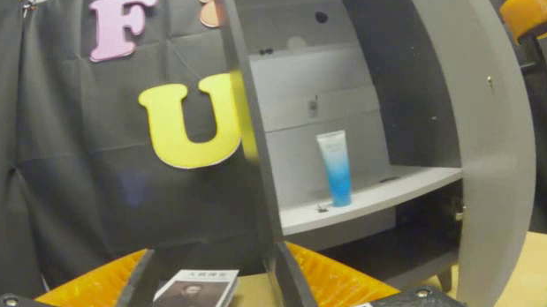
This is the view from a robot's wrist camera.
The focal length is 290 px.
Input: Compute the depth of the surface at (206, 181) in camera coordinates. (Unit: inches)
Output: about 36.2 inches
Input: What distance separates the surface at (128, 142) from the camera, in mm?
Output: about 877 millimeters
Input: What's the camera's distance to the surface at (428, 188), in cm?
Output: about 45.2 centimeters
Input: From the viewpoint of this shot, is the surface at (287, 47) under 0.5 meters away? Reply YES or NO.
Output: NO
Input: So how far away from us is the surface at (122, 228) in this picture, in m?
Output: about 0.855 meters
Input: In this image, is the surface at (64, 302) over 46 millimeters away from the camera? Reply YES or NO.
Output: YES
